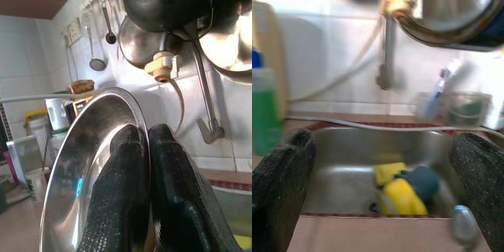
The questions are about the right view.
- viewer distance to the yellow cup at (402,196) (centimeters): 44.2
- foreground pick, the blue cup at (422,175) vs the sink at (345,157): blue cup
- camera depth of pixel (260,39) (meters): 0.412
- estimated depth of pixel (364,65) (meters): 0.608
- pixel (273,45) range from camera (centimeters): 47.7
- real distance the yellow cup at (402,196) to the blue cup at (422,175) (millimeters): 107
